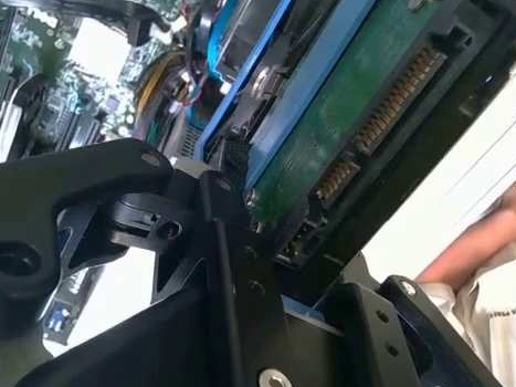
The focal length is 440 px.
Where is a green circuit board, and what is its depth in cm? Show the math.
Location: (391, 29)
Edge pixels: (259, 222), (407, 5)
Size in pixels = √((407 - 259)² + (222 - 5)²) = 263 px
True size ≈ 6.4 cm
Distance = focal length · true size / size in pixels = 440 · 6.4 / 263 = 10.7 cm
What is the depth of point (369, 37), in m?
0.106
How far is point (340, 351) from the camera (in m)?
0.090
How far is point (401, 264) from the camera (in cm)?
54.7
